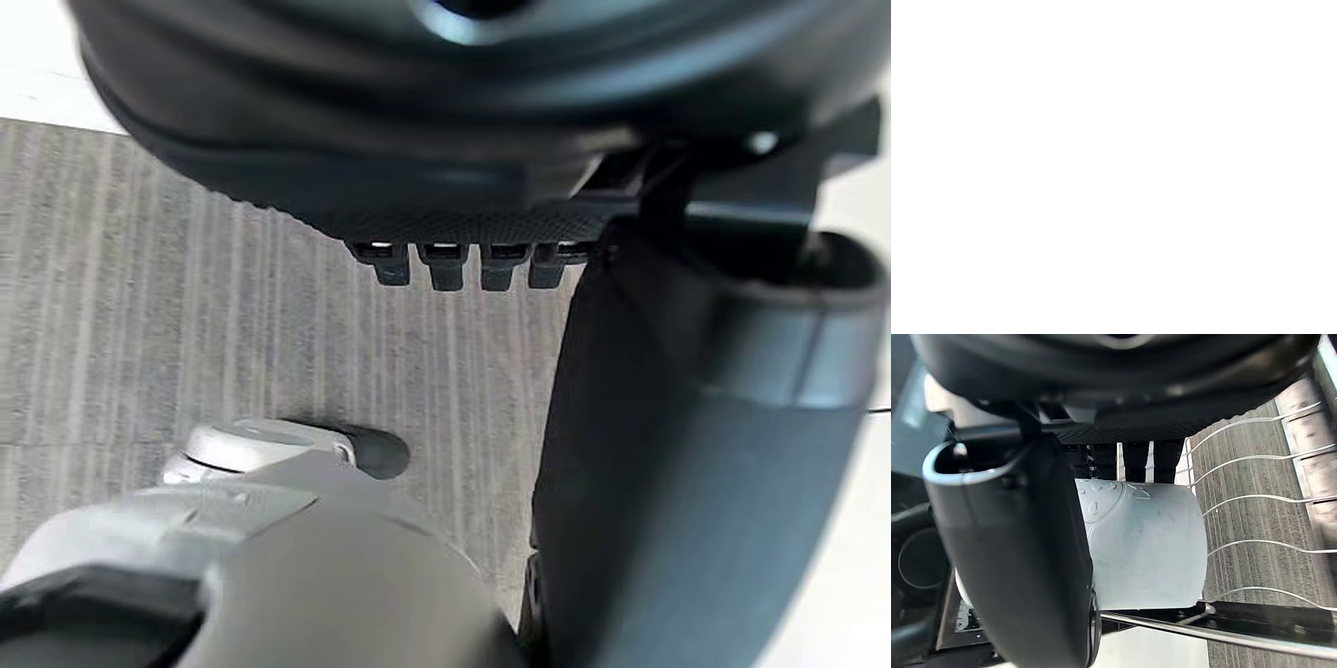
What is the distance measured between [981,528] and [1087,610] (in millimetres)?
45

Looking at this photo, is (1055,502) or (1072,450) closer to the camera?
(1055,502)

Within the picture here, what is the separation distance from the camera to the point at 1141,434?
81 millimetres

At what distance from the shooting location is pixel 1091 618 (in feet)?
0.259

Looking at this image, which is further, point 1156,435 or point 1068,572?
point 1156,435

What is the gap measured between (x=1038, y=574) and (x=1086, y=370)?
47mm

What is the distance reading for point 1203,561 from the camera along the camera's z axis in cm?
9.7

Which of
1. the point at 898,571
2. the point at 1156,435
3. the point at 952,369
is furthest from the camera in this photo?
the point at 898,571

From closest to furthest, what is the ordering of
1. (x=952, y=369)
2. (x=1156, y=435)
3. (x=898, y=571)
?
(x=952, y=369), (x=1156, y=435), (x=898, y=571)

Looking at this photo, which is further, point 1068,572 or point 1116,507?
point 1116,507

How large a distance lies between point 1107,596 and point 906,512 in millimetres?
214

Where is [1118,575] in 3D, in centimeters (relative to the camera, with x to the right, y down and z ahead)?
(0.0, 3.0, 9.1)

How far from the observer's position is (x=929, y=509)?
201 millimetres

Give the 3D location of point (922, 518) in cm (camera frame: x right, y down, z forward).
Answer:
(-18.4, 1.2, 19.7)

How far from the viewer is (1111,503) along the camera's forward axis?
9.8 cm

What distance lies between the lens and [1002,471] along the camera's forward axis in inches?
1.67

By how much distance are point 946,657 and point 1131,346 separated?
282 mm

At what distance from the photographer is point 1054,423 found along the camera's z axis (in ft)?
0.229

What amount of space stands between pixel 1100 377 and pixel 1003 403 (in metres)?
0.022

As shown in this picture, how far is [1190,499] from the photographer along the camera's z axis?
0.348 ft

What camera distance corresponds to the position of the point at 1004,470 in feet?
0.140

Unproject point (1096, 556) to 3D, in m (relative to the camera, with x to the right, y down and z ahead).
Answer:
(-0.009, 0.022, 0.091)

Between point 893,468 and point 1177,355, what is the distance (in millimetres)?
254
